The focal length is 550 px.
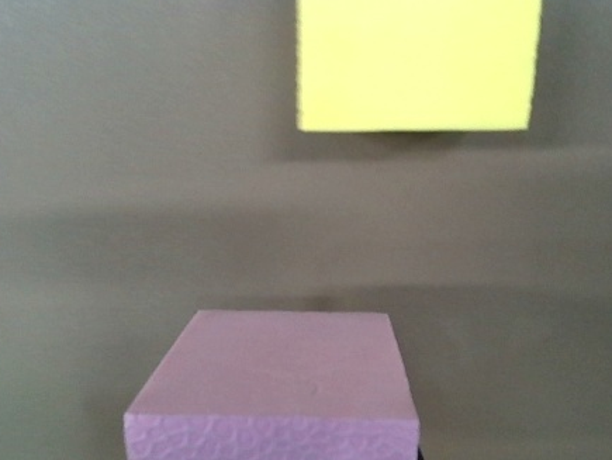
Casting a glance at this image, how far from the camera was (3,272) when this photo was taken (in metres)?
0.242

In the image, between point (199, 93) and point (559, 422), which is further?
point (559, 422)

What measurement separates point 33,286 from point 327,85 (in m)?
0.170

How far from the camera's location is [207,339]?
145 millimetres

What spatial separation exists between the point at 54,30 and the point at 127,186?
0.064 meters

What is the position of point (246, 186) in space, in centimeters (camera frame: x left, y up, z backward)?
(2.4, 1.7, -22.1)

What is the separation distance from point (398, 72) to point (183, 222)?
0.118 meters

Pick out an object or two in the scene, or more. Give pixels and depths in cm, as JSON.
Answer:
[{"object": "cube", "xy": [273, 436], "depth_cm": 10.7}, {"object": "yellow block", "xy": [424, 16], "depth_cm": 14.1}]

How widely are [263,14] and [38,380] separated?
19.3 centimetres

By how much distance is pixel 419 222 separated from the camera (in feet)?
0.718

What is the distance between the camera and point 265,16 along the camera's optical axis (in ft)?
0.664

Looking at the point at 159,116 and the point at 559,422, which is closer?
the point at 159,116

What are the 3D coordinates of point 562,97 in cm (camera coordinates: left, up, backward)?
(-9.5, 4.9, -20.1)

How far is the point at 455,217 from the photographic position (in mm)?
217

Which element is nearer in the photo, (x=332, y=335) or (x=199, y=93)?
(x=332, y=335)

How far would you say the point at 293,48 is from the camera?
0.671 ft

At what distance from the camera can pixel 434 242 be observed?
220 millimetres

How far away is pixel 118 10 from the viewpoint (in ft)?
0.678
